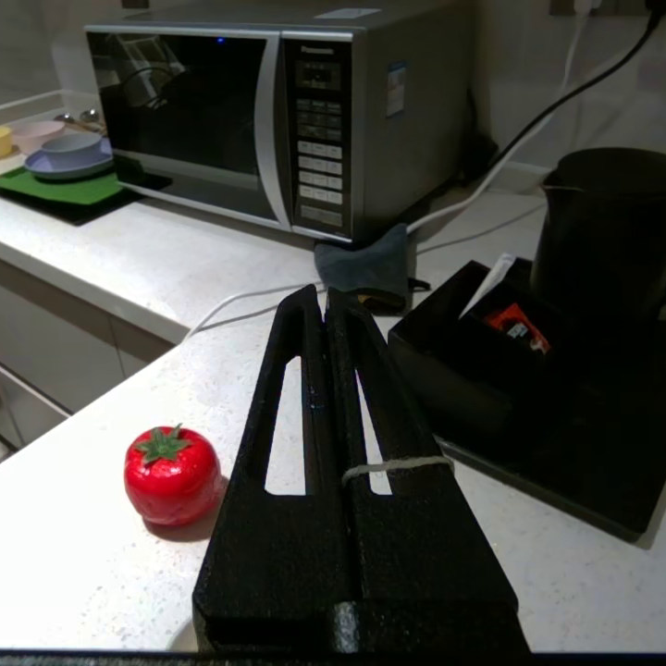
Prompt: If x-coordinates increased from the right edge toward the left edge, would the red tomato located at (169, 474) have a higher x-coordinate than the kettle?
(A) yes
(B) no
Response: A

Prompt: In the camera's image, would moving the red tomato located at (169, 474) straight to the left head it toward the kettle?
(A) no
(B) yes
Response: A

